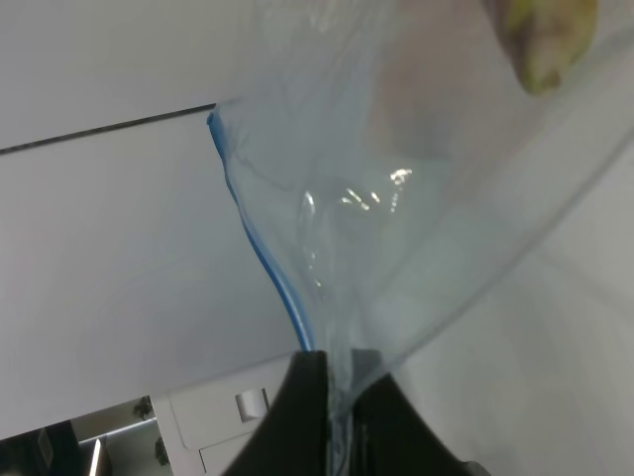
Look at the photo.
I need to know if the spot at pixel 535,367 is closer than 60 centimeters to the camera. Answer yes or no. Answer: yes
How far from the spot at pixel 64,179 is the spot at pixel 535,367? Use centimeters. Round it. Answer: 55 centimeters
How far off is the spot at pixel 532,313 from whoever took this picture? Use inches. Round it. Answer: 12 inches
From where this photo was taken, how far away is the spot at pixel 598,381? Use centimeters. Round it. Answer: 27 centimeters
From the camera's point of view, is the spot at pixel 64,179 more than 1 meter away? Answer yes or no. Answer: no
